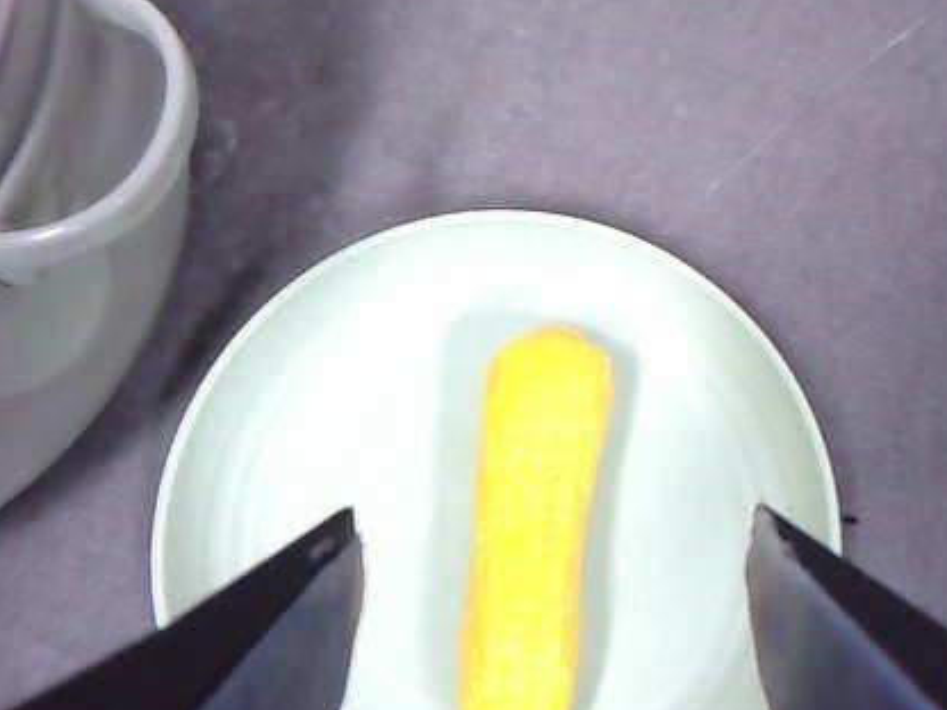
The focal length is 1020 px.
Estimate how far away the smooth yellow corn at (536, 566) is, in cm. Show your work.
Physical span ≈ 3.1 cm
Edge pixels: (471, 558), (579, 572)
Span in the image = sqrt((579 - 471)^2 + (572 - 558)^2) = 109 px
Depth = focal length * physical span / span in the image = 1020 * 3.1 / 109 = 29.0 cm
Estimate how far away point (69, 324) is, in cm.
27.0
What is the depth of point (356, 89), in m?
0.377
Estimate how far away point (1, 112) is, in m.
0.224
